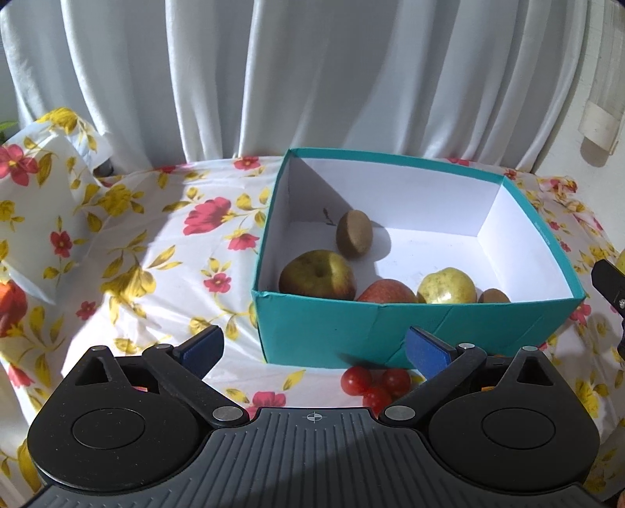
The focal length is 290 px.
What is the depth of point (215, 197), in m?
0.422
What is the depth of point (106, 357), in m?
0.075
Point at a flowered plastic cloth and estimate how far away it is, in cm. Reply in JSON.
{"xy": [131, 263], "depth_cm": 32.3}
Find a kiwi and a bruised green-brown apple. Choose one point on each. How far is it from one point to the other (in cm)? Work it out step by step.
Kiwi: pixel (354, 230), depth ≈ 33.0 cm
Bruised green-brown apple: pixel (317, 274), depth ≈ 25.0 cm
Gap across the image ≈ 6.3 cm
Depth gap = 33.0 - 25.0 = 8.0 cm
Total distance = √(gap across the image² + depth gap²) = √(6.3² + 8.0²) = 10.2 cm
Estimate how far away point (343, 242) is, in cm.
33.5
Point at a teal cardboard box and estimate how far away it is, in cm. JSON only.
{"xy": [437, 215], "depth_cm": 36.6}
